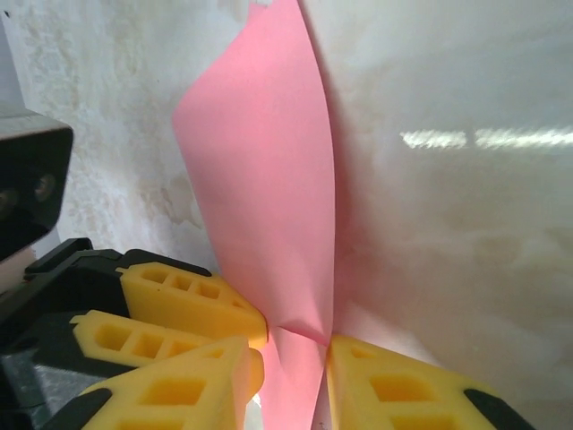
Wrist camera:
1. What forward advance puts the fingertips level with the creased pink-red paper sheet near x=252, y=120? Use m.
0.060
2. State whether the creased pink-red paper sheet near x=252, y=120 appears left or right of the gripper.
left
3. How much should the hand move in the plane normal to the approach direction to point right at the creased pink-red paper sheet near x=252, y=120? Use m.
0.013 left, 0.049 up
